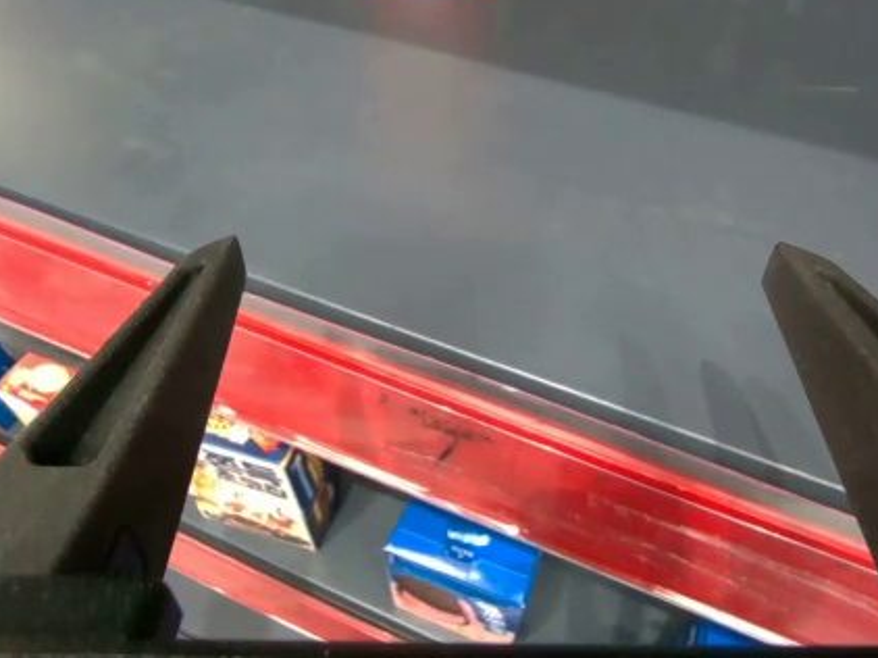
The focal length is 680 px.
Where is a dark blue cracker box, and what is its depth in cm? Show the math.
Position in the image: (460, 567)
Opposite edges: (388, 545), (526, 603)
Apparent size = √((526 − 388)² + (603 − 545)²) = 150 px
Actual size ≈ 8.7 cm
Depth = focal length × actual size ÷ apparent size = 680 × 8.7 ÷ 150 = 39.4 cm
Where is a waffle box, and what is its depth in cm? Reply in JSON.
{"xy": [263, 488], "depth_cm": 44.1}
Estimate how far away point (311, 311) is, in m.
0.184
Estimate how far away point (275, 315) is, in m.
0.184
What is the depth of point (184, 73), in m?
0.247
